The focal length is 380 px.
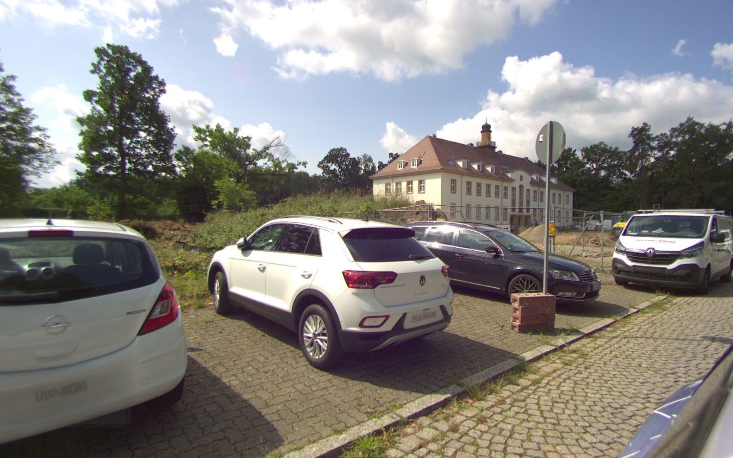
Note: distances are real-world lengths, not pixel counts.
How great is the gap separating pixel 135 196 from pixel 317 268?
52382 mm

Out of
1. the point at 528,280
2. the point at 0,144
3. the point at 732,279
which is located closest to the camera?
the point at 528,280

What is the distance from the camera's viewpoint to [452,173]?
198ft

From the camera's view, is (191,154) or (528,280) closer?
(528,280)

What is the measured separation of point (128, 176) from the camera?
163 feet

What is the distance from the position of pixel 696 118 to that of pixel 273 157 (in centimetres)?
8637

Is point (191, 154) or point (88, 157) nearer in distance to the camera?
point (88, 157)

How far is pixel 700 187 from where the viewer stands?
248ft

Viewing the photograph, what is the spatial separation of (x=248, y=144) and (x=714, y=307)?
2779 inches

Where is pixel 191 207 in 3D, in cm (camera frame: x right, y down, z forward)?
(-2199, -208, 4904)

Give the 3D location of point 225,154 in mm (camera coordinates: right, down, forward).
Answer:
(-25129, -12404, 69866)

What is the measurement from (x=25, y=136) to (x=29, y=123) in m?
2.69

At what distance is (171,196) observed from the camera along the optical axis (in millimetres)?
49867

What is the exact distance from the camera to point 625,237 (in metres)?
9.89

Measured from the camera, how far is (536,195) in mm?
78760

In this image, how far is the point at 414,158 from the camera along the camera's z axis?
64.0 m

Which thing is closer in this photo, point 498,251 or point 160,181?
point 498,251

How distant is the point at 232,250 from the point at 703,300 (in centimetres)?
930

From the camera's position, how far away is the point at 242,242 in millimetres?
5225

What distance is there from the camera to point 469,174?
207 feet

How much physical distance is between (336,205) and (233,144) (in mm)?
51358

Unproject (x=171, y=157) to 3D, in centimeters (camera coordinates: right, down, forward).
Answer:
(-2597, -877, 5174)

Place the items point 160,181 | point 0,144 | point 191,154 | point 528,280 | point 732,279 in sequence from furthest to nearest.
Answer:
1. point 191,154
2. point 160,181
3. point 0,144
4. point 732,279
5. point 528,280
